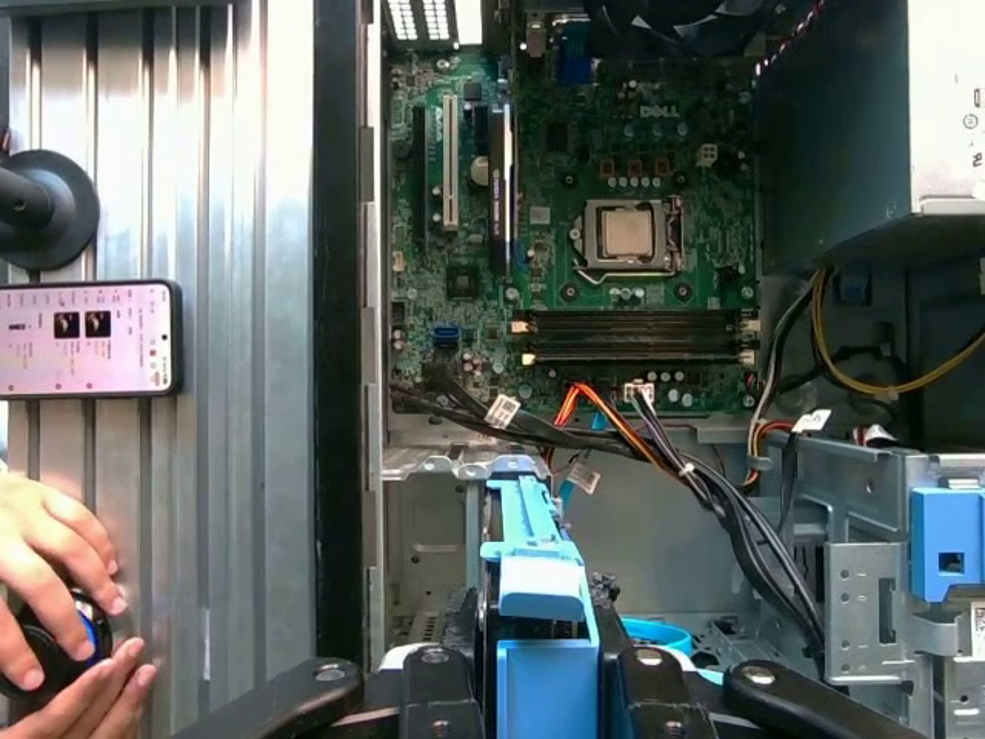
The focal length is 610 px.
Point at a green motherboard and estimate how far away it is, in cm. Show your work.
Location: (654, 139)
Edge pixels: (391, 231), (755, 235)
Apparent size = √((755 − 391)² + (235 − 231)²) = 364 px
True size ≈ 24.2 cm
Distance = focal length × true size / apparent size = 610 × 24.2 / 364 = 40.6 cm
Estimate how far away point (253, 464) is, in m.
0.418
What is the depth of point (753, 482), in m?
0.373
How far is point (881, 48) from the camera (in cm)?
28.3
